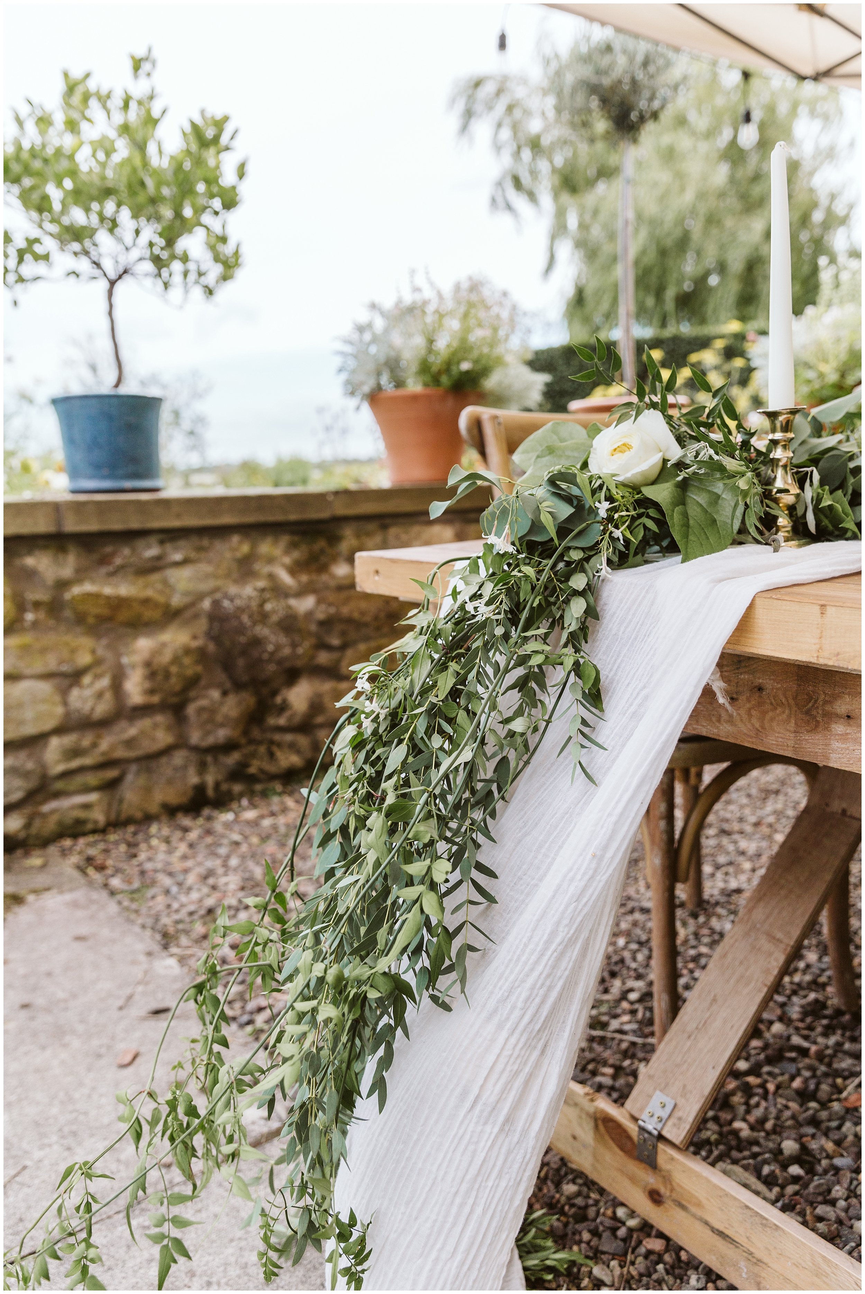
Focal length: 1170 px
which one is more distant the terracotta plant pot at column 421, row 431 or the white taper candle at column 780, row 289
terracotta plant pot

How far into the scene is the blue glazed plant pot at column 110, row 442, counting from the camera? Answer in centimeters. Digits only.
220.9

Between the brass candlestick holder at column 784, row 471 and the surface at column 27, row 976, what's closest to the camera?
brass candlestick holder at column 784, row 471

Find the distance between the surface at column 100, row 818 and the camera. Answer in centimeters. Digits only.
224.4

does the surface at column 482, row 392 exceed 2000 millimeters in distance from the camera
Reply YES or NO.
YES.

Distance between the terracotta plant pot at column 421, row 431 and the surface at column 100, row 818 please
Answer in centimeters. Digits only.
104.7

